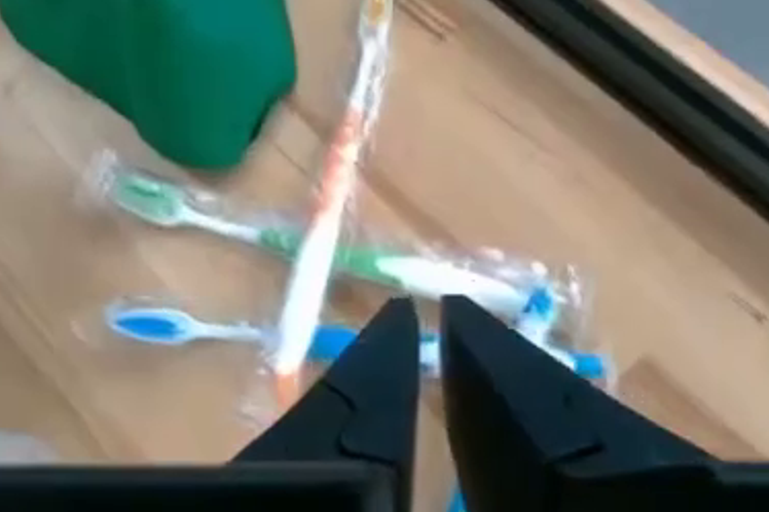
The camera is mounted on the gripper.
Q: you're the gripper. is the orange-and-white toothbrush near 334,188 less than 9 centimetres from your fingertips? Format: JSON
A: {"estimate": false}
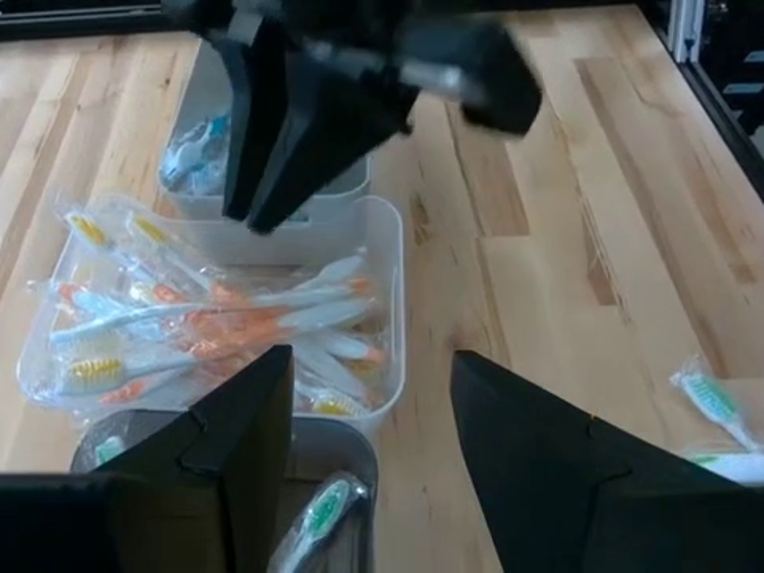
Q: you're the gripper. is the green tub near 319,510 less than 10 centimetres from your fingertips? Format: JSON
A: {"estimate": false}
